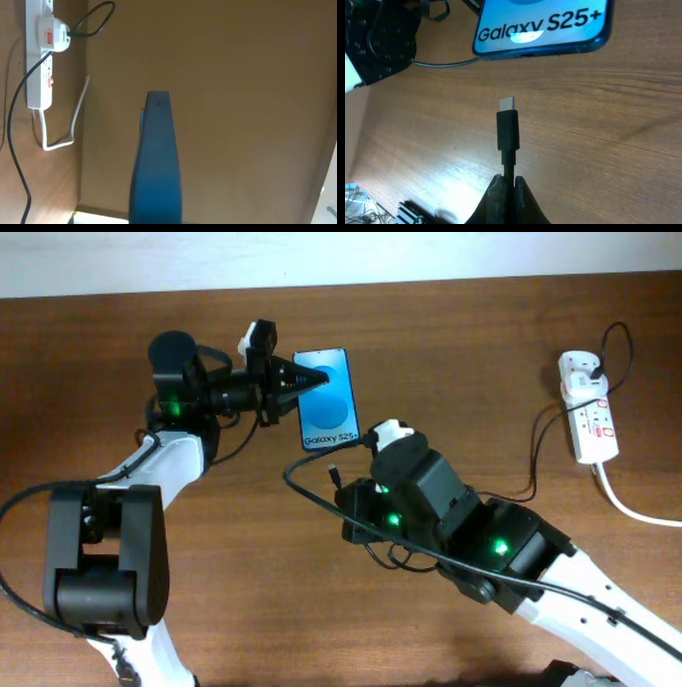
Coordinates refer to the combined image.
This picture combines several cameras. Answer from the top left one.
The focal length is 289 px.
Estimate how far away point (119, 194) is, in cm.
97.6
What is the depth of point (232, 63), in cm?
83.1
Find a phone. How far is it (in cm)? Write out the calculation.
Pixel: (156, 198)
Endpoints: (129, 202), (181, 202)
Span in pixels = 181 - 129 = 52 px
Physical span: about 1.2 cm
Depth = focal length * physical span / span in pixels = 289 * 1.2 / 52 = 6.7 cm
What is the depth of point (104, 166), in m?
0.948
